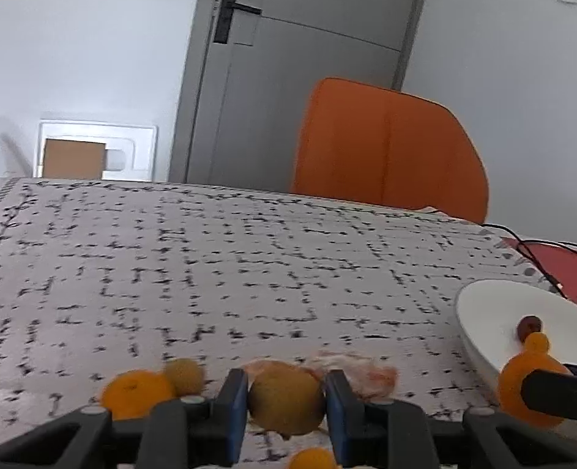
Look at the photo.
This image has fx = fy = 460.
Input: Is the camera closer to the worktop at pixel <172, 280> than to the surface at <80, 203>? Answer yes or no.
Output: Yes
Input: Which is nearest the camera out of the brownish round fruit at pixel <286, 406> and the surface at <411, 133>? Tell me briefly.
Output: It looks like the brownish round fruit at pixel <286, 406> is nearer.
Input: Looking at this photo, what's the depth of the surface at <257, 21> (millimeters)? A rough figure will do. Tell me briefly.
Output: The depth is 1574 mm.
